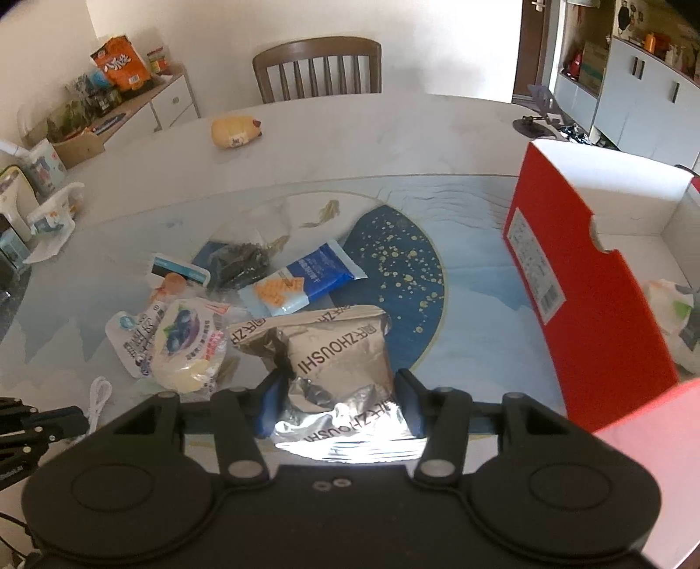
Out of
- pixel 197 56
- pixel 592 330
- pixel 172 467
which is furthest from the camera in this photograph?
pixel 197 56

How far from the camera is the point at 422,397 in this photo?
0.319ft

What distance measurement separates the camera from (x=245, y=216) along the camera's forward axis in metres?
0.281

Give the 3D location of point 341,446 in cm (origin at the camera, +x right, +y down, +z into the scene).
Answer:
(-0.5, 5.4, 11.6)

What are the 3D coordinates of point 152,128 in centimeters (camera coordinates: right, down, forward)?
(-50.6, -44.2, 61.1)

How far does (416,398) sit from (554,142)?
22.5 cm

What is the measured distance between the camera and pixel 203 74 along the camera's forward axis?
715 mm

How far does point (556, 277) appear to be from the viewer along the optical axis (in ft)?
0.639

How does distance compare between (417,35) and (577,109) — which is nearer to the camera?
(417,35)

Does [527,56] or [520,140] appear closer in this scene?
[520,140]

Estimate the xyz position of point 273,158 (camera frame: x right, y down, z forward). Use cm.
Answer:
(-9.3, -16.8, 34.0)

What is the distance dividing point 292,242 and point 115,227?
0.207 metres

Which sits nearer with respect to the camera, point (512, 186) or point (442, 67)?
point (512, 186)

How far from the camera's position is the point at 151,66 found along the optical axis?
1.967 feet

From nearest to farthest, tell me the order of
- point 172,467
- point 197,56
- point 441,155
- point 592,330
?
point 172,467, point 592,330, point 441,155, point 197,56

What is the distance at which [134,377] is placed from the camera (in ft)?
0.613

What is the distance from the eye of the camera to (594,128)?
3.800ft

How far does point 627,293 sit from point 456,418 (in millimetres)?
132

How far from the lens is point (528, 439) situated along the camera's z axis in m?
0.063

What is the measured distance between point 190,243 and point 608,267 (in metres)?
0.314

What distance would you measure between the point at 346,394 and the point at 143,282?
0.717 ft

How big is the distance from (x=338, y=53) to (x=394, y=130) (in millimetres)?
574

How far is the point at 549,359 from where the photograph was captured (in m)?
0.209
